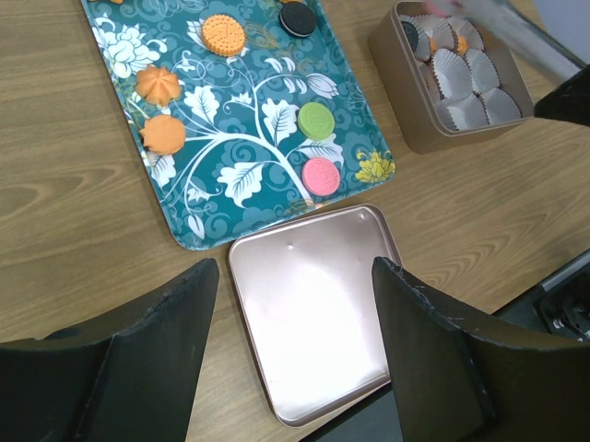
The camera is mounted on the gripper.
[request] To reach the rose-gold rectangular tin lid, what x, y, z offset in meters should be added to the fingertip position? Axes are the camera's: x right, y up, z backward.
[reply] [0.006, -0.032, -0.223]
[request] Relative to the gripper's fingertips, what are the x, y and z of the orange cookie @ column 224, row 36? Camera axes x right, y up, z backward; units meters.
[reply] [-0.078, 0.222, -0.239]
